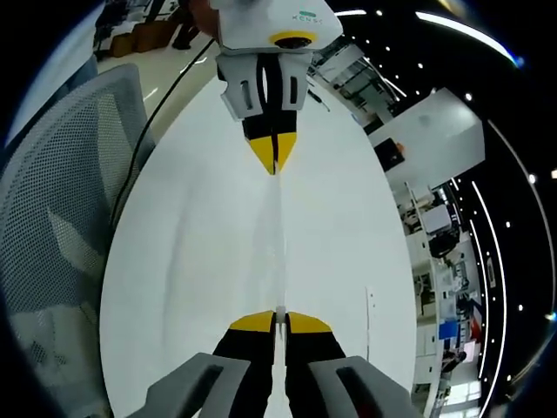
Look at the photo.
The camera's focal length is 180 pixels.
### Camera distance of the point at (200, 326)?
From the lens, the point at (200, 326) is about 20.3 centimeters away.

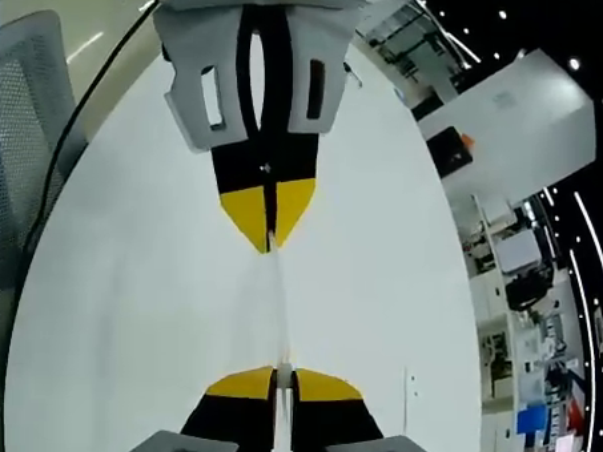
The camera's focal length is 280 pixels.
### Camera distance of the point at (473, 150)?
From the lens, the point at (473, 150) is about 217.8 centimeters away.

